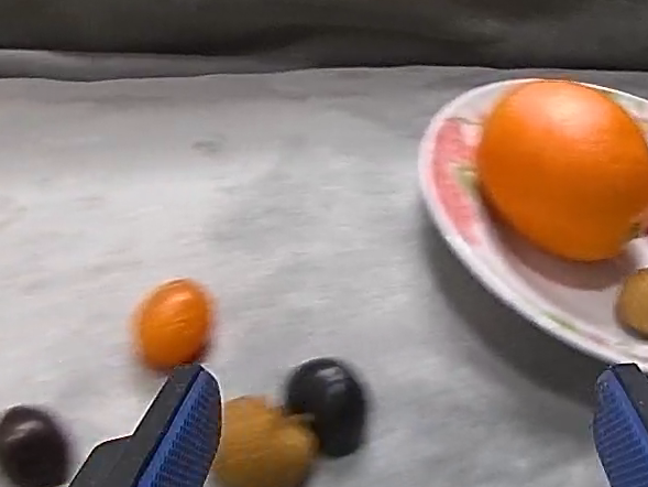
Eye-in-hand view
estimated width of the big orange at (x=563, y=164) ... 7.3 cm.
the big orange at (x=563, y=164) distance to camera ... 23.5 cm.
